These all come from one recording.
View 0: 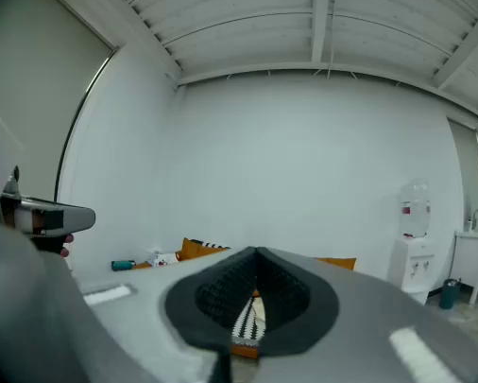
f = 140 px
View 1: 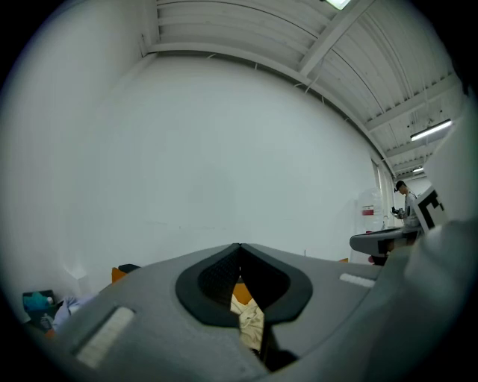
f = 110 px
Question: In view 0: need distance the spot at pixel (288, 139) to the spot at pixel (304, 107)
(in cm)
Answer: The actual distance between the spot at pixel (288, 139) and the spot at pixel (304, 107) is close to 45 cm.

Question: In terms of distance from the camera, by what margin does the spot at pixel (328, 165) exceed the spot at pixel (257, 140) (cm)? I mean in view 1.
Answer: The extra depth of the spot at pixel (328, 165) over the spot at pixel (257, 140) is 17 cm.

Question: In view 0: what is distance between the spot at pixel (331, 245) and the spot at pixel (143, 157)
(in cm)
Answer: The distance separating the spot at pixel (331, 245) and the spot at pixel (143, 157) is roughly 225 cm.

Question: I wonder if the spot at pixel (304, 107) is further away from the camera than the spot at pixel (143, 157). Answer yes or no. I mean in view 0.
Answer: No.

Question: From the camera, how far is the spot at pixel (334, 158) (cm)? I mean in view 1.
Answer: From the lens, the spot at pixel (334, 158) is about 101 cm away.

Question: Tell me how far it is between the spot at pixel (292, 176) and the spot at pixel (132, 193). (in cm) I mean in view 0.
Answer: The Euclidean distance from the spot at pixel (292, 176) to the spot at pixel (132, 193) measures 176 cm.

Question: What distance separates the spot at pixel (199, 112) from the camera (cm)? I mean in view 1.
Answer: The camera is separated from the spot at pixel (199, 112) by 71 cm.

